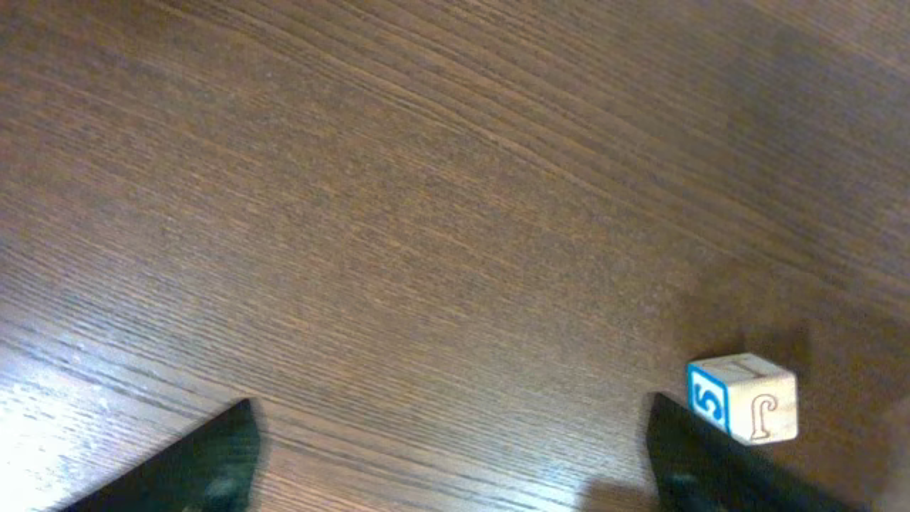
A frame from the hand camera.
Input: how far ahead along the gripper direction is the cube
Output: 7.9 centimeters
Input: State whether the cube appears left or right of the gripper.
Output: right
